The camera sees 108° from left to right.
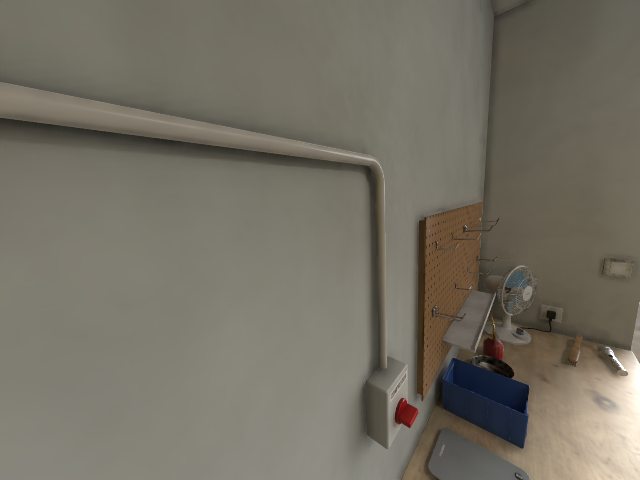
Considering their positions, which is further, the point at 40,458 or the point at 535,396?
the point at 535,396

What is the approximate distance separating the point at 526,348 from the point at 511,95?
1.321m

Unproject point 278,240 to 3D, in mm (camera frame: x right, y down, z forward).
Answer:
(-50, 1, 280)

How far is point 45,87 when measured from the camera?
14.1cm

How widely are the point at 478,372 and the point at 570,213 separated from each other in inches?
37.82

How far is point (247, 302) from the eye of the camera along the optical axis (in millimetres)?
255

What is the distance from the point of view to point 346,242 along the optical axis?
385 mm

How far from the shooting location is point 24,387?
5.64 inches

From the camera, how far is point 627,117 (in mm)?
1011

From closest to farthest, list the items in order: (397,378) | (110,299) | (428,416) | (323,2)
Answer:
(110,299) → (323,2) → (397,378) → (428,416)

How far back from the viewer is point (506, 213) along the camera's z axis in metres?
1.340

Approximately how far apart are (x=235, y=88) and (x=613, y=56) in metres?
1.698

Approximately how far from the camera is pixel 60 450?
6.17 inches

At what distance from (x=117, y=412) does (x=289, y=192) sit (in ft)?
0.820

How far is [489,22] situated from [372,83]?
133.8 cm

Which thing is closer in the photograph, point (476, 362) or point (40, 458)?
point (40, 458)

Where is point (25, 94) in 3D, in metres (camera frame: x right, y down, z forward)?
(-0.155, -0.077, 0.122)

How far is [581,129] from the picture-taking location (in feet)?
3.618

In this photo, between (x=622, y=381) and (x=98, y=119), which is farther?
(x=622, y=381)

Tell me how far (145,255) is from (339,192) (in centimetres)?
26.0

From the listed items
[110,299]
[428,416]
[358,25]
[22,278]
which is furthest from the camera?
[428,416]

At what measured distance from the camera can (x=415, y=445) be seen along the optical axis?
743 millimetres

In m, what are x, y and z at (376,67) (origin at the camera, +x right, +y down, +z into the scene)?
(0.101, -0.309, 0.416)
